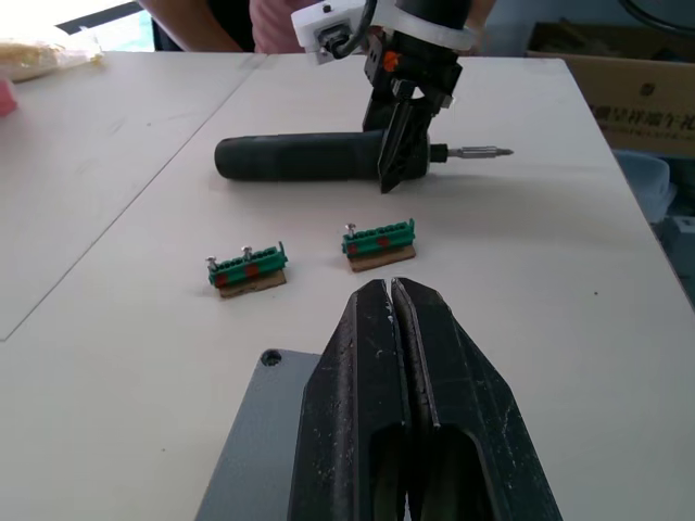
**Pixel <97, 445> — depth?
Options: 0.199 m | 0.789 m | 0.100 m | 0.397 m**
0.199 m

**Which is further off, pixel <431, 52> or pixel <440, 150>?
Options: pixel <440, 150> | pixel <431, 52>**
pixel <440, 150>

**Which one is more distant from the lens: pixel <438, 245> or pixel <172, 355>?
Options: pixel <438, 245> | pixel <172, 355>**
pixel <438, 245>

